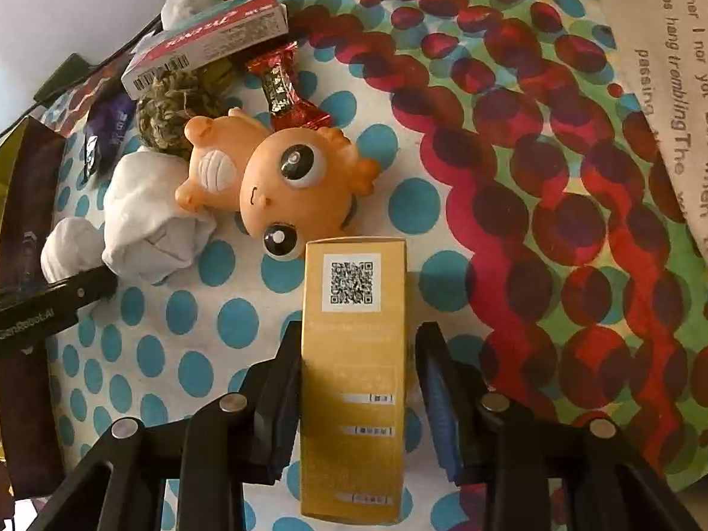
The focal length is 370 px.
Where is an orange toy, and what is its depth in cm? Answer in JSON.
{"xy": [303, 176], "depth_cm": 12.7}
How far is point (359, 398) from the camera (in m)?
0.091
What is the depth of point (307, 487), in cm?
8.5
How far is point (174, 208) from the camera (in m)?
0.151
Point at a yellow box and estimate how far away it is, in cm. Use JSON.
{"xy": [353, 317], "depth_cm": 9.8}
